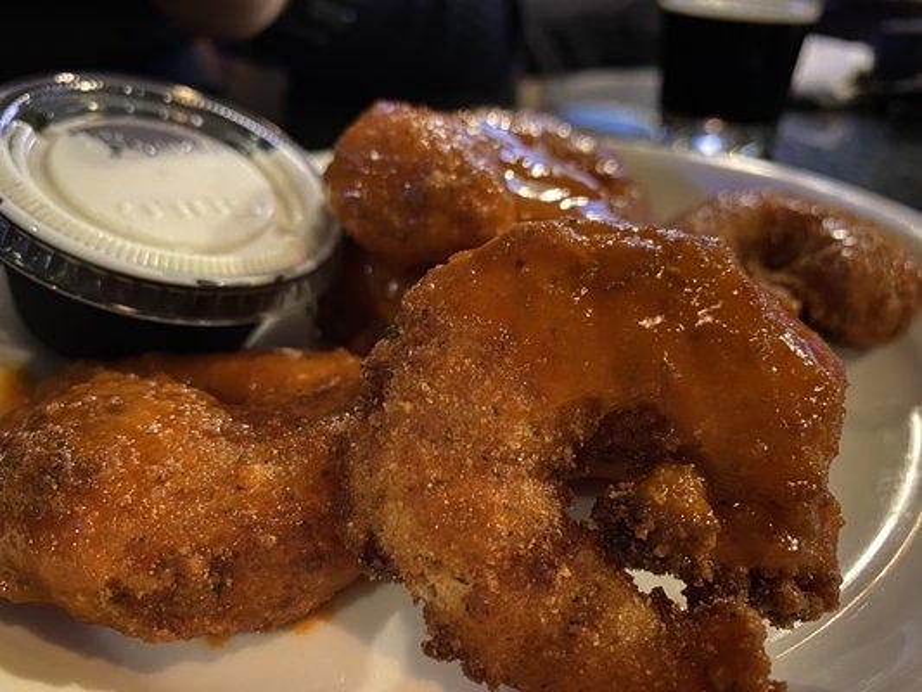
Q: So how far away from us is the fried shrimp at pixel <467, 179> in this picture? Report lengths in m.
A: ~0.297 m
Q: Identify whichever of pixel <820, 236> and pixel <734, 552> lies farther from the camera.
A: pixel <820, 236>
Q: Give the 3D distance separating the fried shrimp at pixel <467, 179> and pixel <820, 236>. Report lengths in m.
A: ~0.084 m
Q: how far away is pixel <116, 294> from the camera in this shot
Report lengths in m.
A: ~0.287 m
